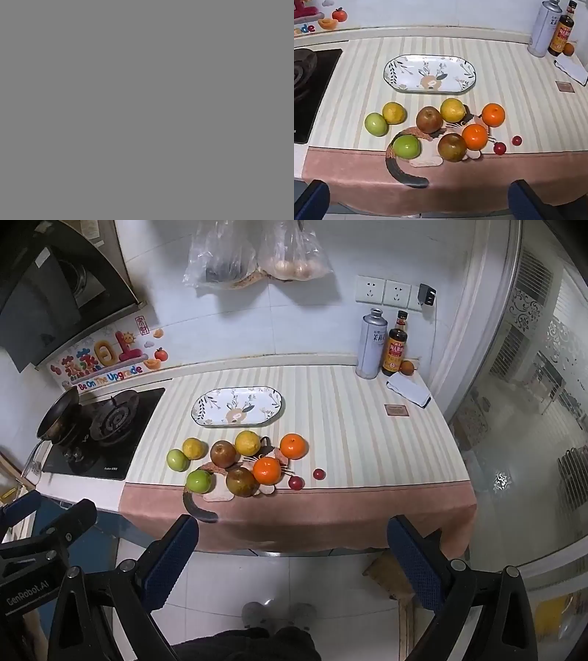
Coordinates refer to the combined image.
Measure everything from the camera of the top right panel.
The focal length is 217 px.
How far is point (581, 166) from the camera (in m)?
0.470
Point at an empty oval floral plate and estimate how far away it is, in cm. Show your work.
Position in the image: (431, 74)
Edge pixels: (383, 72), (477, 75)
Span in the image = √((477 − 383)² + (75 − 72)²) = 94 px
Physical span ≈ 28.6 cm
Distance from the camera = focal length × physical span ÷ span in the image = 217 × 28.6 ÷ 94 = 66.0 cm
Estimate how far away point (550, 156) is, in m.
0.496
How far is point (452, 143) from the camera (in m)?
0.471
